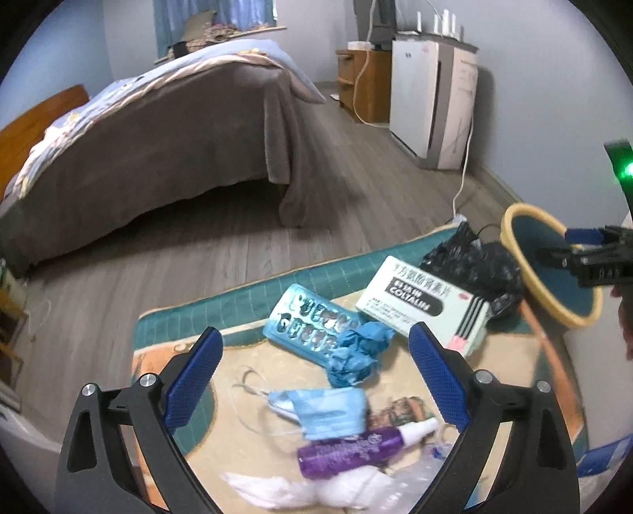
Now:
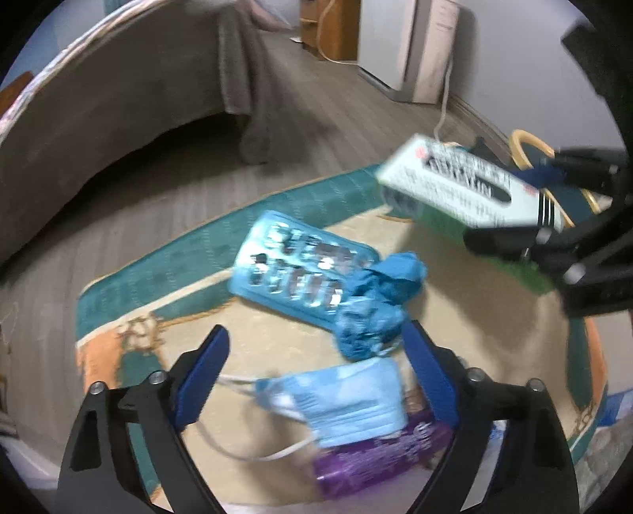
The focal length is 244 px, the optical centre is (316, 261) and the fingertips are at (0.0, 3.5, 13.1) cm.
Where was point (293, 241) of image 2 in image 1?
[308, 307]
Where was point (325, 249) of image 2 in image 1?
[329, 314]
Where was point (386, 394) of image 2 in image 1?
[351, 409]
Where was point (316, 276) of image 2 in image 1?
[320, 331]
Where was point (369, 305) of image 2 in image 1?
[348, 352]
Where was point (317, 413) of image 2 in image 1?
[306, 415]
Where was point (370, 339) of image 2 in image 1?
[348, 374]
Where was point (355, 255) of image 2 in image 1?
[349, 320]
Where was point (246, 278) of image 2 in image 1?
[274, 327]
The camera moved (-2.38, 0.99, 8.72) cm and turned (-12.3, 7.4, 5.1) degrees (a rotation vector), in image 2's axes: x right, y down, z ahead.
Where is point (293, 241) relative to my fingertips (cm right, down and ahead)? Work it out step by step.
In image 1: (308, 307)
Lens distortion: small
Corrected for the turn = (308, 307) rotated by (12.3, -7.4, -5.1) degrees = (278, 256)
Parallax in x = 278 − 293 = -15 px
Pixels from centre = 278 − 316 = -38 px
Depth = (focal length × move right − pixels from centre × move ahead) / parallax = (244 × (-2.38) − (-38) × 8.72) / (-15) = (-580.72 − (-331.36)) / (-15) = -249.36 / (-15) = 16.6 cm
Right of the camera = (x − centre x) × depth / focal length = (293 − 316) × 16.6 / 244 = -1.6 cm
Down from the camera = (y − centre y) × depth / focal length = (241 − 261) × 16.6 / 244 = -1.4 cm
Offset = (right, down, depth) − fingertips = (-1.6, -1.4, 16.6) − (0.0, 3.5, 13.1) = (-1.6, -4.9, 3.5) cm
Between the fingers? no
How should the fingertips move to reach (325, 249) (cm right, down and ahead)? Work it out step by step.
In image 1: (329, 314)
Lens distortion: small
Corrected for the turn = (329, 314) rotated by (12.3, -7.4, -5.1) degrees = (300, 261)
Parallax in x = 300 − 325 = -25 px
Pixels from centre = 300 − 316 = -16 px
Depth = (focal length × move right − pixels from centre × move ahead) / parallax = (244 × (-2.38) − (-16) × 8.72) / (-25) = (-580.72 − (-139.52)) / (-25) = -441.2 / (-25) = 17.6 cm
Right of the camera = (x − centre x) × depth / focal length = (325 − 316) × 17.6 / 244 = 0.6 cm
Down from the camera = (y − centre y) × depth / focal length = (249 − 261) × 17.6 / 244 = -0.9 cm
Offset = (right, down, depth) − fingertips = (0.6, -0.9, 17.6) − (0.0, 3.5, 13.1) = (0.6, -4.4, 4.5) cm
Between the fingers? no
